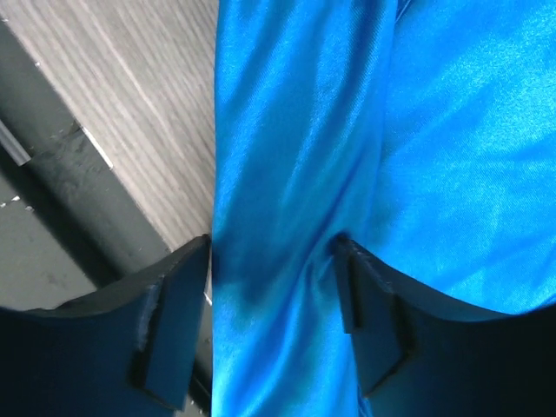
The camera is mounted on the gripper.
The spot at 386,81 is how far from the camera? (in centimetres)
approximately 12.7 centimetres

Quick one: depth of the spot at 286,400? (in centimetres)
approximately 16.6 centimetres

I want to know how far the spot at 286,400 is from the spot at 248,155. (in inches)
approximately 4.8 inches

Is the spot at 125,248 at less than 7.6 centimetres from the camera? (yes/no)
no

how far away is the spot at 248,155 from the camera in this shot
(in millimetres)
approximately 131 millimetres

